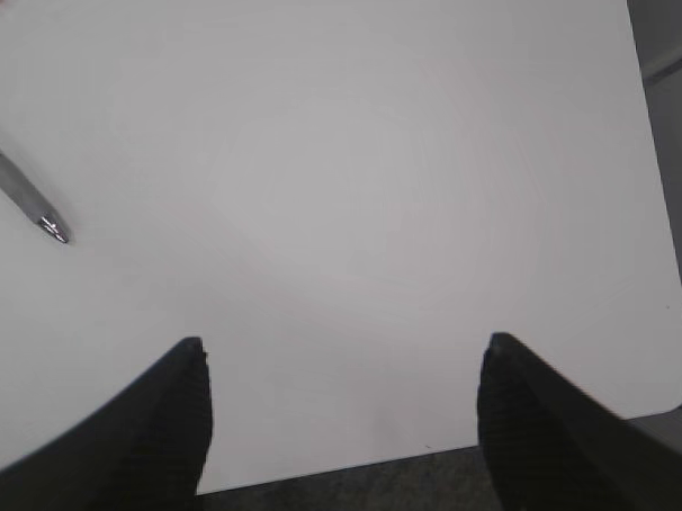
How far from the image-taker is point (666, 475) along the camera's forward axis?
69 millimetres

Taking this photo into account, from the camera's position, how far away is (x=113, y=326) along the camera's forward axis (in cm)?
29.2

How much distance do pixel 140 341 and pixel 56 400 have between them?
0.05 m

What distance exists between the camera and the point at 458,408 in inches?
12.79

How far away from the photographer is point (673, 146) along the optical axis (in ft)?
1.57

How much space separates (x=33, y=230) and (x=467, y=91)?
0.859 ft

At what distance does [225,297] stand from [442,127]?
16.7cm

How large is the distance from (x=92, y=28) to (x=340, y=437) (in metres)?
0.26

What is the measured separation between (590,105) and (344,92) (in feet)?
0.54

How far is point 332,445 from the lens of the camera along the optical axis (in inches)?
12.16

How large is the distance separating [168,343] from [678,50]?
47.0cm

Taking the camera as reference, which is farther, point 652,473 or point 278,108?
point 278,108

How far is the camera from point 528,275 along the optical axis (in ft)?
1.12

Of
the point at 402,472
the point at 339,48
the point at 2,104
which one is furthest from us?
the point at 402,472

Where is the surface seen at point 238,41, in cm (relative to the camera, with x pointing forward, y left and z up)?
(32.2, 6.0, 12.6)

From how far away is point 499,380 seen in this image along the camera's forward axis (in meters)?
0.11

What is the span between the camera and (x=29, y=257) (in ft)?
0.94

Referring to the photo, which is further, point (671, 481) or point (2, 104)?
point (2, 104)

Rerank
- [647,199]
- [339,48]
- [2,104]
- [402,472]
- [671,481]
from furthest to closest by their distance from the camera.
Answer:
[402,472]
[647,199]
[339,48]
[2,104]
[671,481]

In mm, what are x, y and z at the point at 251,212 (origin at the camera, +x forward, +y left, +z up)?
(312, 51, 25)

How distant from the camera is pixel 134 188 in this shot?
30.1cm

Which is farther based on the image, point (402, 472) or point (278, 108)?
point (402, 472)

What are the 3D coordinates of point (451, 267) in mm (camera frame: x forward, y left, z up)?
(333, -67, -7)
